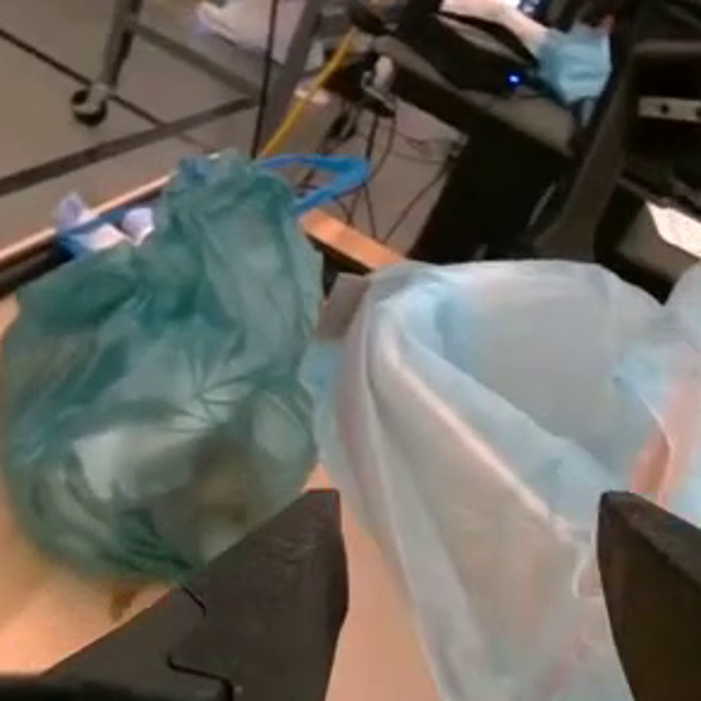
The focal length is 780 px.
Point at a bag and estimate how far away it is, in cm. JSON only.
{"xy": [151, 400], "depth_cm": 38.2}
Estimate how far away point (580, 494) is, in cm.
19.4
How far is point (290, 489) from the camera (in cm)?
45.1
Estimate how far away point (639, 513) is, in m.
0.097
